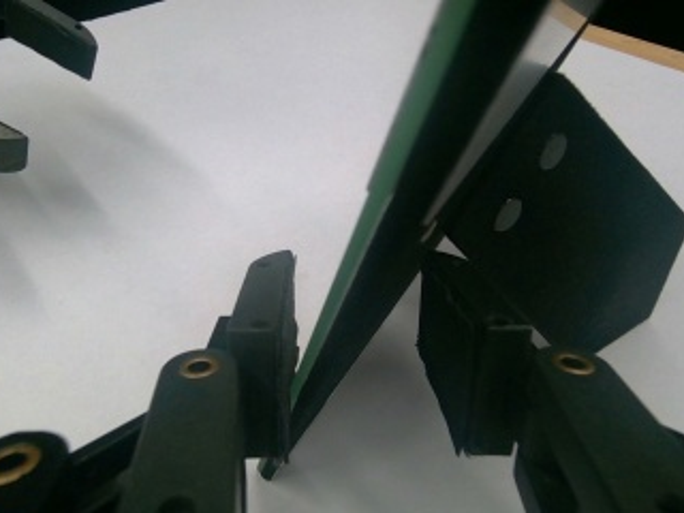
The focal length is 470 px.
Pixel [174, 372] has a depth from the camera of 66 mm.
Measured from the camera, pixel [249, 167] is 255 mm away.
From the camera's viewpoint, the closer of pixel [353, 150] and pixel [99, 54] is pixel [353, 150].
Measured point to point, pixel [353, 150] and pixel [73, 325] are 170 mm apart.
Ranking pixel [180, 189] and pixel [263, 289] by depth, the farther comes out as pixel [180, 189].
